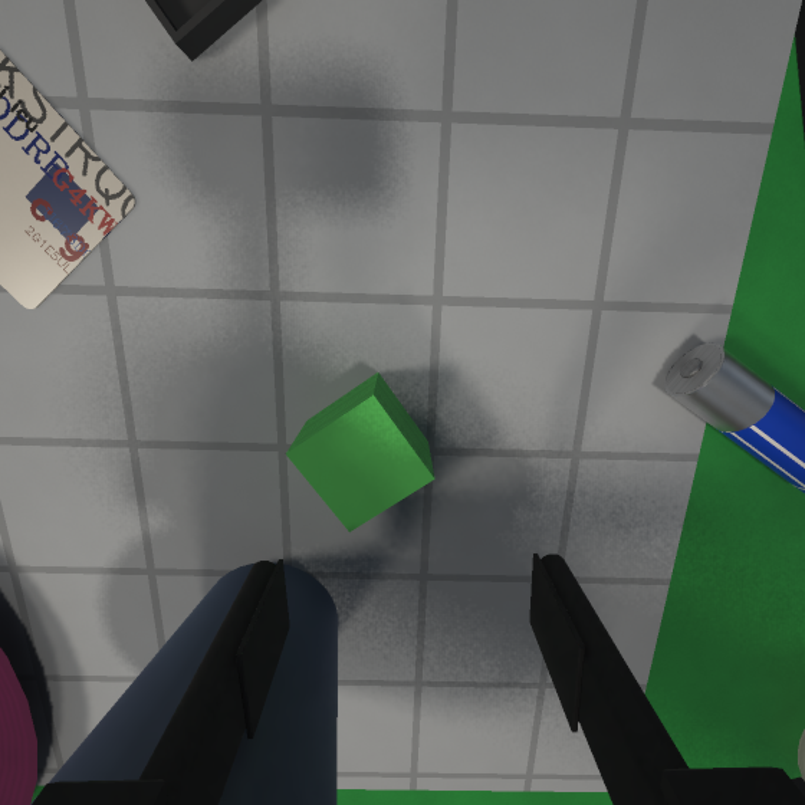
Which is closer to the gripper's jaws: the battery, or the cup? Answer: The cup
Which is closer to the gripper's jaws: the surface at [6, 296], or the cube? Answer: The cube
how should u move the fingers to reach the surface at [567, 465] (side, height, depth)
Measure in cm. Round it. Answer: 6 cm right, 2 cm up and 4 cm forward
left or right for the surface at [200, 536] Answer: Left
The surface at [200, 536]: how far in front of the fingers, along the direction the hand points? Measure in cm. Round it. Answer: 4 cm
